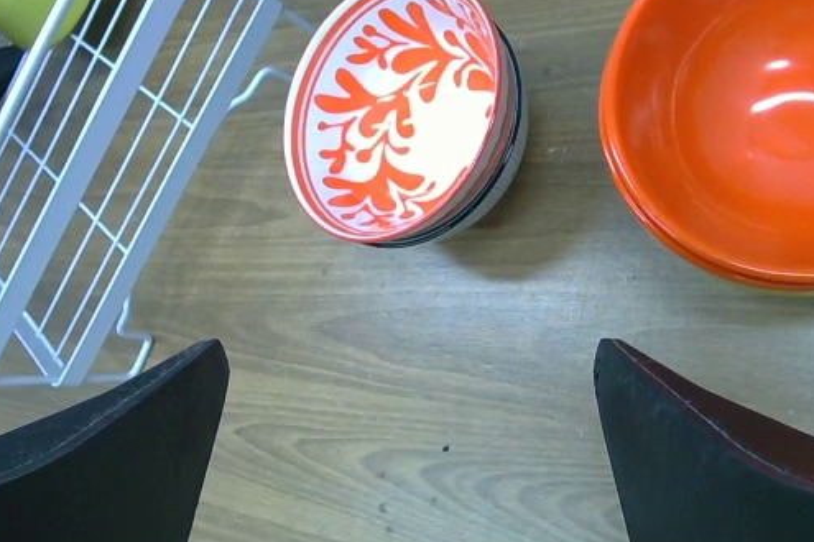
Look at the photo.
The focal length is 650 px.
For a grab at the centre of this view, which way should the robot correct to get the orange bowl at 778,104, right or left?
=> right
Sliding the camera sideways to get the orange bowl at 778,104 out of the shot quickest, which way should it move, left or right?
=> left
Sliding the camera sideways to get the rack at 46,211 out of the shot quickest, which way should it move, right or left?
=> right
